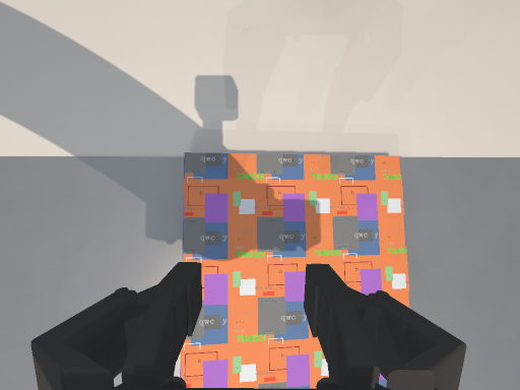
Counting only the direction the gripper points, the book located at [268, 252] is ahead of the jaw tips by 5.3 cm.
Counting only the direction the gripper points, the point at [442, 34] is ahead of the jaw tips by 13.3 cm.
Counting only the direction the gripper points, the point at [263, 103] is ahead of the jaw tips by 9.9 cm.
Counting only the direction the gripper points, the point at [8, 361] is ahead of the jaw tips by 3.3 cm.
